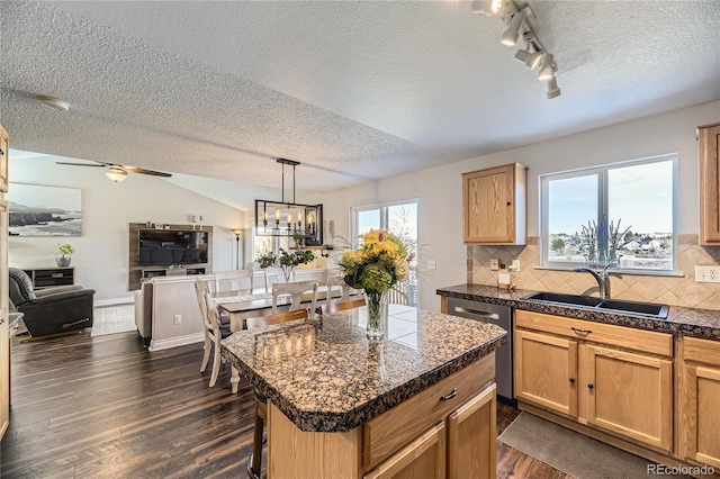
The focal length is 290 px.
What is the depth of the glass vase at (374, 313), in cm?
134.8
